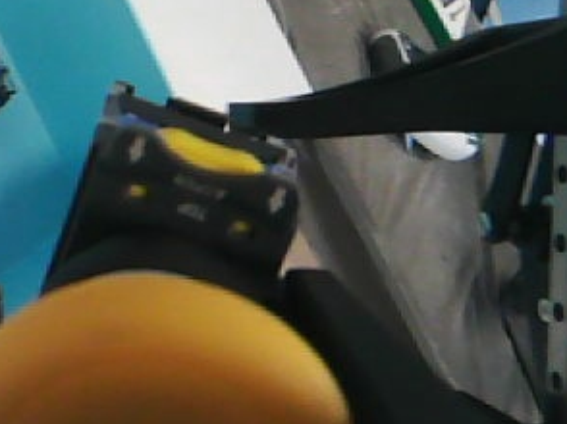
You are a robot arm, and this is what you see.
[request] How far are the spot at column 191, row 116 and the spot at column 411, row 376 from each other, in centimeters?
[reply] 6.0 cm
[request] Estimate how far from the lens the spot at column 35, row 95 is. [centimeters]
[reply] 61.3 cm
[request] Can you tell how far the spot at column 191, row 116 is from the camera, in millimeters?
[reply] 140 mm
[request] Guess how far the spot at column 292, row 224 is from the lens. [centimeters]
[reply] 12.4 cm
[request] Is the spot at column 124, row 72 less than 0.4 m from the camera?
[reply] no
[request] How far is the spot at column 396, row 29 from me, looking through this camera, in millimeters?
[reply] 1218 mm
